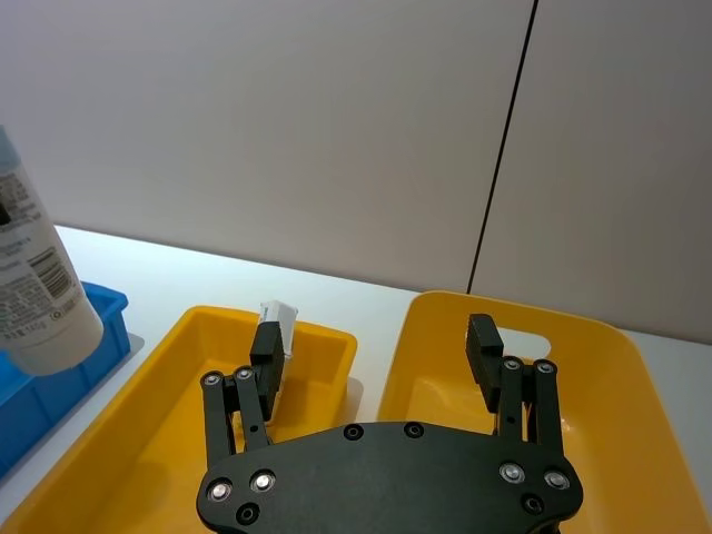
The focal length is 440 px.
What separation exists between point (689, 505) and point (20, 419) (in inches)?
19.62

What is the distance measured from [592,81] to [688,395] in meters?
0.359

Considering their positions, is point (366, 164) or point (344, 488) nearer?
point (344, 488)

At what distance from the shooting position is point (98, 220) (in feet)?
2.177

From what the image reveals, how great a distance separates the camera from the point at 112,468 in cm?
34.5

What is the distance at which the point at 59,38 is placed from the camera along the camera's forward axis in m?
0.504

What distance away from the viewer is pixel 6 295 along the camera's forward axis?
206mm

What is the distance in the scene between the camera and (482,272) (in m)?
0.574

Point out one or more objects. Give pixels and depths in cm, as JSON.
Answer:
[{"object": "tray", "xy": [188, 423], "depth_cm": 40.8}, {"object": "deep yellow bin", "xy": [601, 378], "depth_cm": 40.6}, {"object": "blue bin", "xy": [73, 393], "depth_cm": 41.3}]

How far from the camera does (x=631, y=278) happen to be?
0.525m

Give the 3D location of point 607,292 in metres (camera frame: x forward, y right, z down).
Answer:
(0.546, 0.315, 0.032)

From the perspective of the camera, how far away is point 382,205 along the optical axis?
544 millimetres

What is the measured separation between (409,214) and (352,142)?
113 mm

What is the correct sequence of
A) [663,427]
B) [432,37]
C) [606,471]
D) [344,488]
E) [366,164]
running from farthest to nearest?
[366,164], [432,37], [606,471], [663,427], [344,488]

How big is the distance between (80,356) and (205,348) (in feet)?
0.704

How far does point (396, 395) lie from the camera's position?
0.396 meters

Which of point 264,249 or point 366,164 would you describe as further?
point 264,249

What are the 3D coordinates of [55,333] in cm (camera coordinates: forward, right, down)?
(22.9, -16.0, 3.5)
